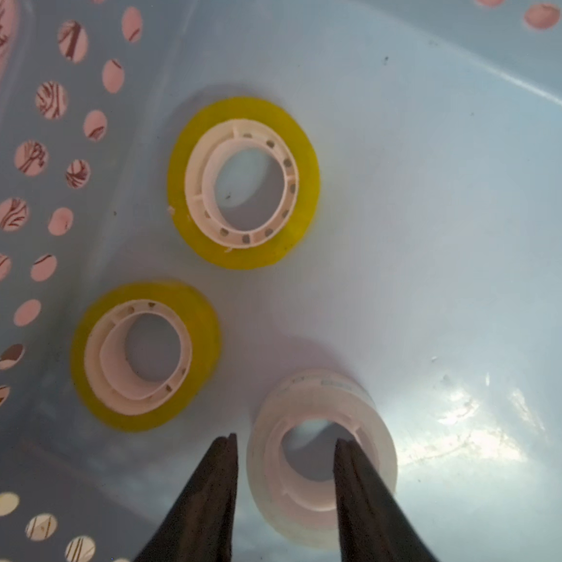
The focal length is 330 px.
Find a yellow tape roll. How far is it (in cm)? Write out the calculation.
Position in the image: (134, 404)
Opposite edges: (95, 302), (191, 398)
Apparent span = sqrt((191 - 95)^2 + (398 - 302)^2) = 136 px
Real span ≈ 4.4 cm
Depth = focal length * real span / apparent span = 330 * 4.4 / 136 = 10.7 cm
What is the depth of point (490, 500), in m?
0.115
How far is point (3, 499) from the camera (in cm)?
10.7
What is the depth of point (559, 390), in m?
0.111
